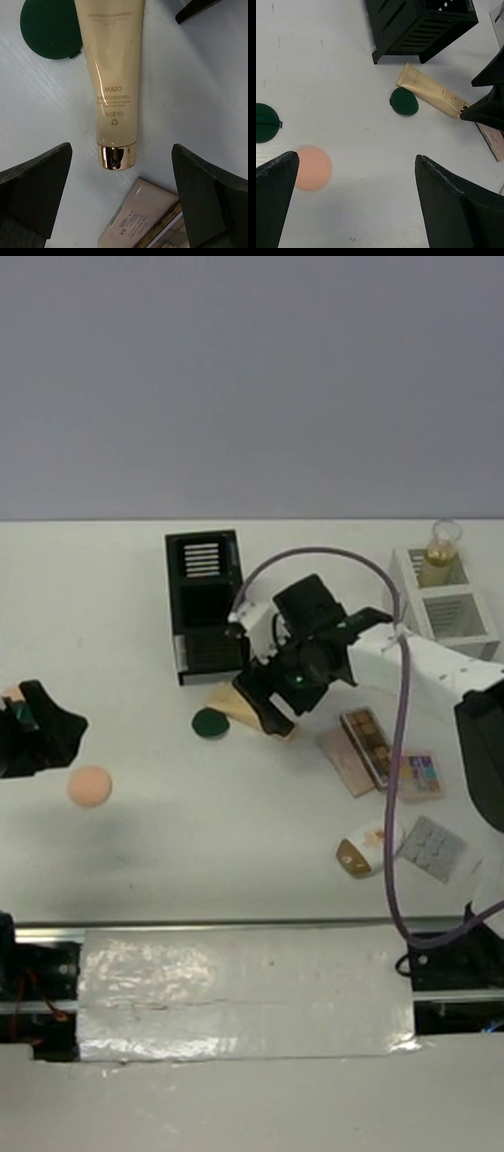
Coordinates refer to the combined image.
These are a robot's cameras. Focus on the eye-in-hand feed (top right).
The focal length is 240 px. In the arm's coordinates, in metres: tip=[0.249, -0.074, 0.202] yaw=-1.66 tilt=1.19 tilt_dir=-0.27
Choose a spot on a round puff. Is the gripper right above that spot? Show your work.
Round puff: pixel (313, 167)
Going straight down, the gripper lands at: (305, 179)
Error right in the image ≈ 0.010 m
Error up in the image ≈ 0.016 m
Image right, in the arm's axes = (cos(yaw), sin(yaw)) = (cos(-1.66), sin(-1.66)) = (-0.089, -0.996)
Image up, in the arm's axes = (-sin(yaw), cos(yaw)) = (0.996, -0.089)
Move = error right * image right + error up * image up = 0.010 * (-0.089, -0.996) + 0.016 * (0.996, -0.089) = (0.015, -0.011) m
New position = tip + move = (0.249, -0.074) + (0.015, -0.011) = (0.264, -0.085) m
Distance to move = sqrt(0.015^2 + (-0.011)^2) = 0.019 m
Lined up (within 0.02 m)? 0.019 < 0.02, so yes
